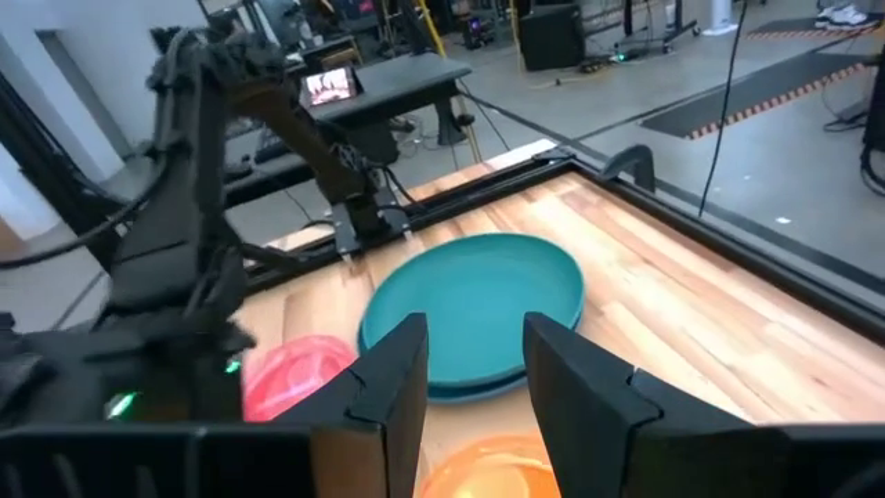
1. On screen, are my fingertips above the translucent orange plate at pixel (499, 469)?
yes
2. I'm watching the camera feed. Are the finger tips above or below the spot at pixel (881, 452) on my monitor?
above
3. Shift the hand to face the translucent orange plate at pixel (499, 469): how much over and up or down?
right by 38 millimetres; down by 238 millimetres
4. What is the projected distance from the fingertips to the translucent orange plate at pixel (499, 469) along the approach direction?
180 millimetres
